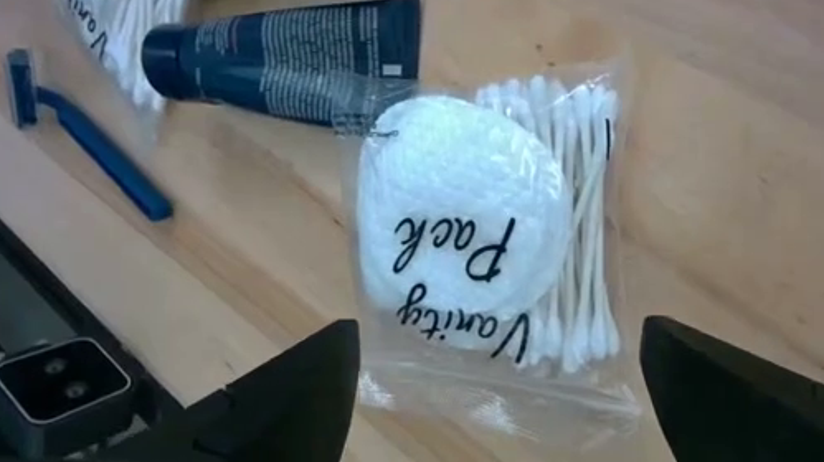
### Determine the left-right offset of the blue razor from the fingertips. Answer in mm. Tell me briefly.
For the blue razor: 225 mm left.

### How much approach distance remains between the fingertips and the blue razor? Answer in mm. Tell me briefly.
Approximately 178 mm.

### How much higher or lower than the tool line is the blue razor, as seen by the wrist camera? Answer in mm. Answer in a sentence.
Move 39 mm up.

